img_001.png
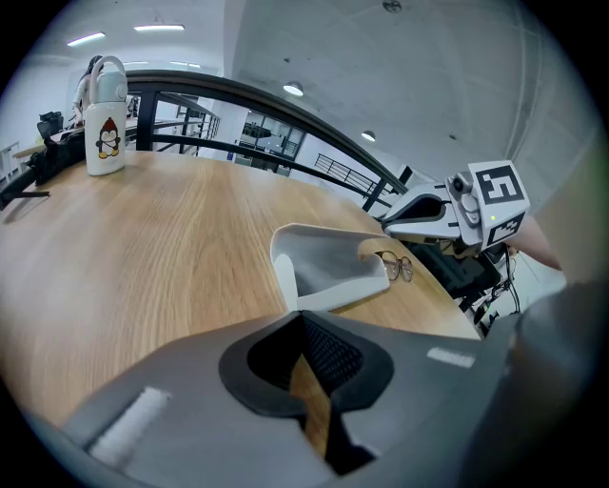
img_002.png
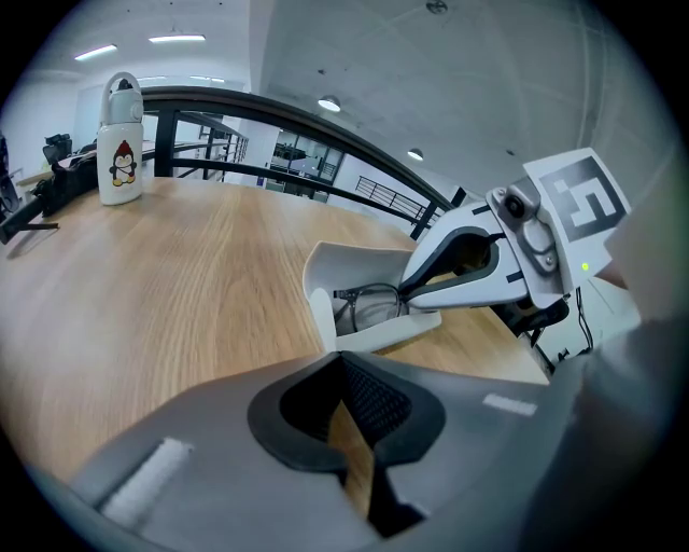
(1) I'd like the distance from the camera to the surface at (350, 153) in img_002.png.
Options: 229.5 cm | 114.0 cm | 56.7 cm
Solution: 56.7 cm
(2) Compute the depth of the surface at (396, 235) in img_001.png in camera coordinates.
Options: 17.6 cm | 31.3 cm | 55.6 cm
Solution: 17.6 cm
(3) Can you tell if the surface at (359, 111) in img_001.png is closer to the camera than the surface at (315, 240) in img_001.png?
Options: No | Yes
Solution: No
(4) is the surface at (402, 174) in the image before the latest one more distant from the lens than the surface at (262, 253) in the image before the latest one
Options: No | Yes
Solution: Yes
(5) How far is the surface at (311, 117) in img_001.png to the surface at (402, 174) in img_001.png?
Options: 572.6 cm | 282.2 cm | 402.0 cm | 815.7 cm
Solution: 572.6 cm
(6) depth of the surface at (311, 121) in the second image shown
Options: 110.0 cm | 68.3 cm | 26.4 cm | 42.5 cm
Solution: 42.5 cm
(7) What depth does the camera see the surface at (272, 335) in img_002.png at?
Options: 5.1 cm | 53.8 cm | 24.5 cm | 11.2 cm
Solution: 11.2 cm
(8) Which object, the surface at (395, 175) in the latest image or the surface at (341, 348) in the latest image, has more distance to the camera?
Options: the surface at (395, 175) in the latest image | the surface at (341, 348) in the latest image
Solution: the surface at (395, 175) in the latest image
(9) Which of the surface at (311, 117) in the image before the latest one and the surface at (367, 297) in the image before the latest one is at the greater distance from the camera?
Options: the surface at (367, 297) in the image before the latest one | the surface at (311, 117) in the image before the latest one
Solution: the surface at (311, 117) in the image before the latest one
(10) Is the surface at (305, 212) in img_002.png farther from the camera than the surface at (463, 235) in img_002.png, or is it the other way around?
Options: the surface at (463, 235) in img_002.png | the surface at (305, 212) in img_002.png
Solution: the surface at (305, 212) in img_002.png
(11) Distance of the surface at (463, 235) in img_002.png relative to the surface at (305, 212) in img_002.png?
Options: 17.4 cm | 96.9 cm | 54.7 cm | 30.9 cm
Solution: 30.9 cm
